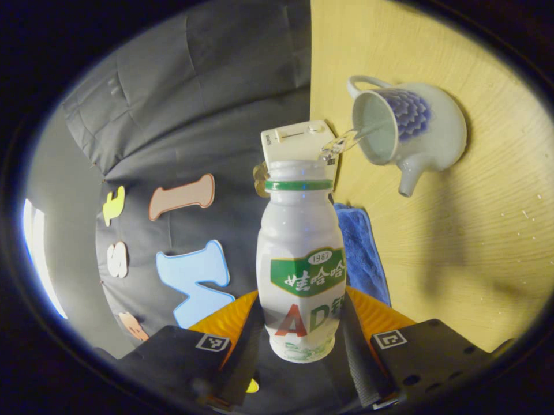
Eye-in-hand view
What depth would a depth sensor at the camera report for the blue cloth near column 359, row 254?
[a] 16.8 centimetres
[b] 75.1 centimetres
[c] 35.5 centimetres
c
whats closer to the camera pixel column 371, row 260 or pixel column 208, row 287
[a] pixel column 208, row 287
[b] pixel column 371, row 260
b
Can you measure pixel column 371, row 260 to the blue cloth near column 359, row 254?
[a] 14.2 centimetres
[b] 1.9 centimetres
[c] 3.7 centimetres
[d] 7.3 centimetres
c
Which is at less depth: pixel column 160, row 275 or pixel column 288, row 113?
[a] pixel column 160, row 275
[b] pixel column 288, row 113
a
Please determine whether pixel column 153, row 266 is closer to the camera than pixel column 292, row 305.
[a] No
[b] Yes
a
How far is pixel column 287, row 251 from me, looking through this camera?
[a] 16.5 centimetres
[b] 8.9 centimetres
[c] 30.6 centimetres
b
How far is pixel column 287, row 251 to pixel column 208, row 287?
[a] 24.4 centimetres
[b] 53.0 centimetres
b
